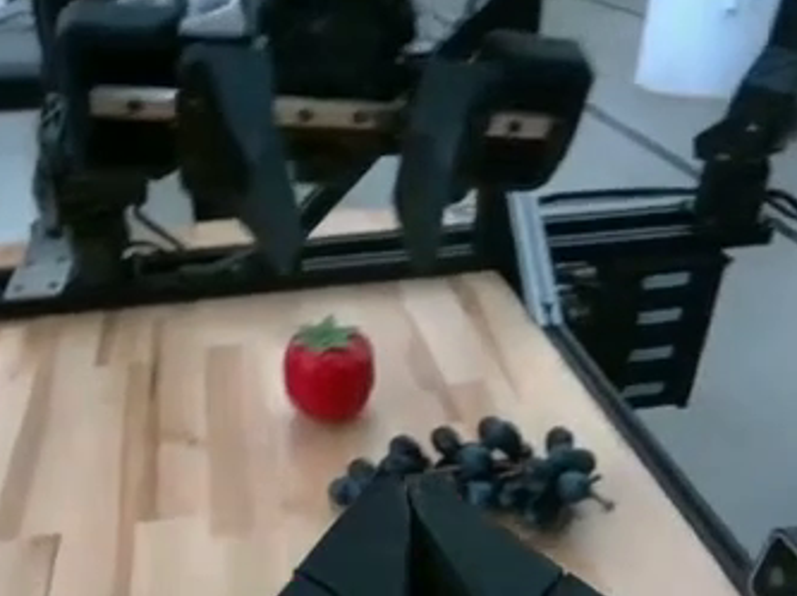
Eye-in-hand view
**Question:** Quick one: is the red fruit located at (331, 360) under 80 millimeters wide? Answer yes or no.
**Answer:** Yes.

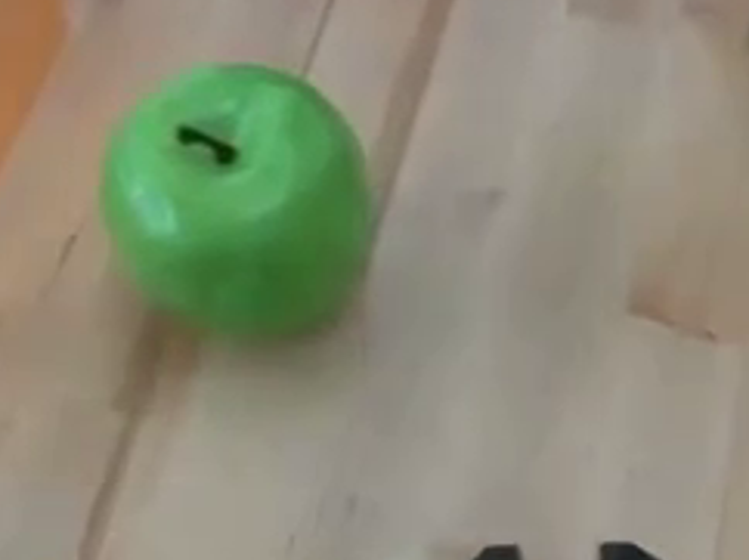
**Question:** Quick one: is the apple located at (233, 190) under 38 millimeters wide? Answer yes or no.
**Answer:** No.

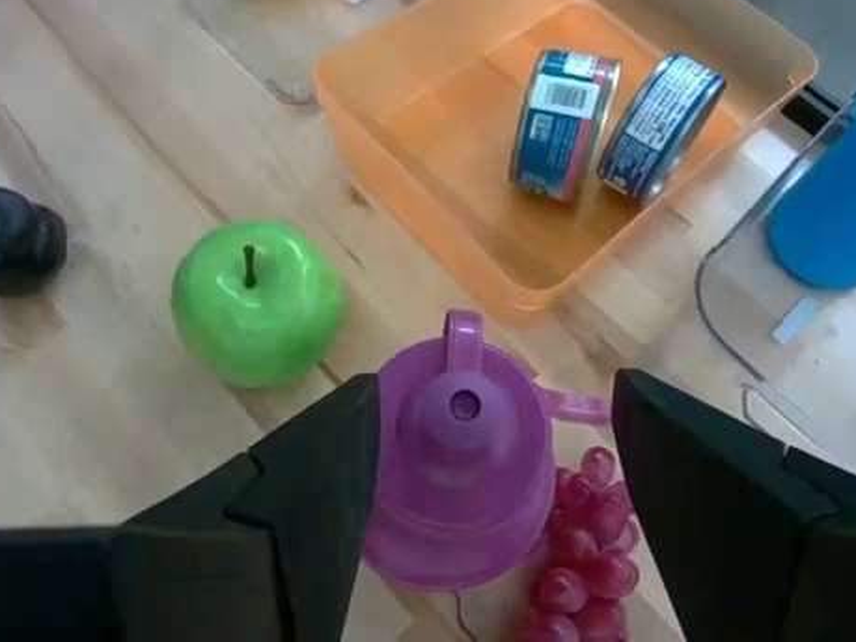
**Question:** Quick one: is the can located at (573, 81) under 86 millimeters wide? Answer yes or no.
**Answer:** Yes.

